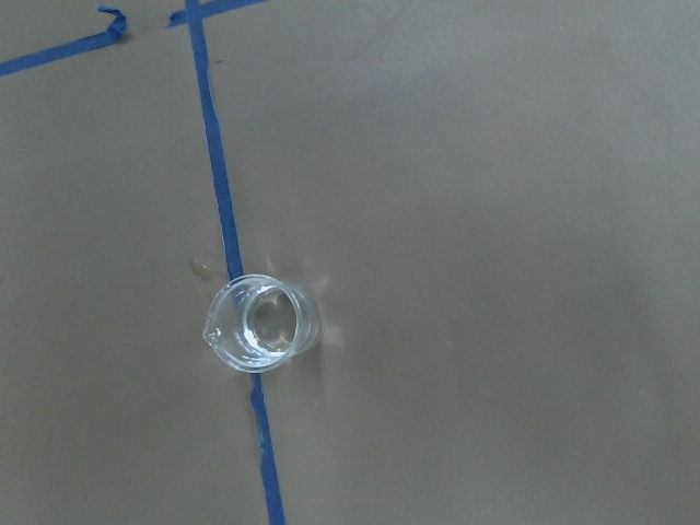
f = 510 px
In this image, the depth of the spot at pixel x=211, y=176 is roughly 0.330 m.
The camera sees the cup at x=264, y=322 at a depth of 0.314 m.
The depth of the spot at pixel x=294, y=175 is 0.322 m.
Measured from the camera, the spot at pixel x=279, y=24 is 0.331 m away.
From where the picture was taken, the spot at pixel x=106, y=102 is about 0.345 m away.
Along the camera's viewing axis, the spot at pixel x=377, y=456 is 0.303 m out.
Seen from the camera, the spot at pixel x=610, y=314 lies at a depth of 0.291 m.
